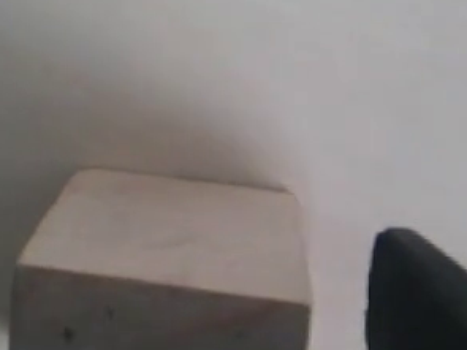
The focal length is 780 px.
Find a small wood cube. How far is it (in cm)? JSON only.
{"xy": [159, 330], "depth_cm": 10.3}
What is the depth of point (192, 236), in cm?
11.6
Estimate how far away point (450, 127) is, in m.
0.132
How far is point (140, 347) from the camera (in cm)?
10.4
